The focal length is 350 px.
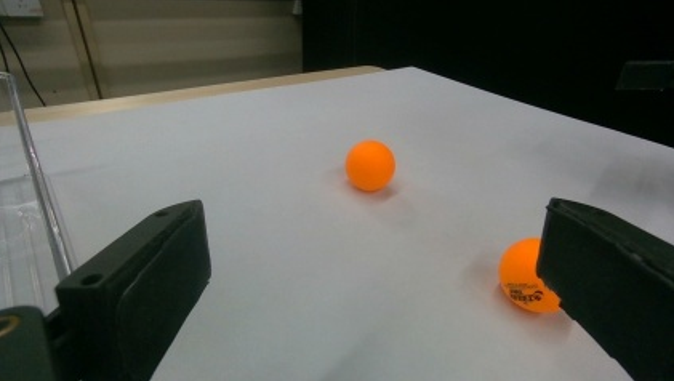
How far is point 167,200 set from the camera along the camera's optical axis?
0.25 m

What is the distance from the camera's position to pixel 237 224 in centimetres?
23.2

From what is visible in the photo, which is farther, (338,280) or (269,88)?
(269,88)

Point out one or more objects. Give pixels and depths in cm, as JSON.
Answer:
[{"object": "white table", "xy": [263, 159], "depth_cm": 31.0}]

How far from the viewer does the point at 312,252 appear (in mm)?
217

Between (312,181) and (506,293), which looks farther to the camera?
(312,181)

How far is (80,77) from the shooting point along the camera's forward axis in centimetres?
124.0

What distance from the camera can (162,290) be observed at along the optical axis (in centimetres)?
6.8

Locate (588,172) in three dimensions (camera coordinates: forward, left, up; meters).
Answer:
(0.353, -0.258, 0.019)

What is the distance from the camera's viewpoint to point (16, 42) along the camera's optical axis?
3.577 ft

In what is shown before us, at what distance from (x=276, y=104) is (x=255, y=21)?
4.467 feet

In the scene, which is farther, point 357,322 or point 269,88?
point 269,88

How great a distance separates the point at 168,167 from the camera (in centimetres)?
28.4

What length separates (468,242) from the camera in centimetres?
24.0

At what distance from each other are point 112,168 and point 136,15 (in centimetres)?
130.0

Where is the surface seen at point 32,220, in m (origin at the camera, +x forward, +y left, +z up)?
(0.216, 0.190, -0.019)

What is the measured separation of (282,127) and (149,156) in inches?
5.24

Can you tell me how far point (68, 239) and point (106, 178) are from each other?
0.07 meters
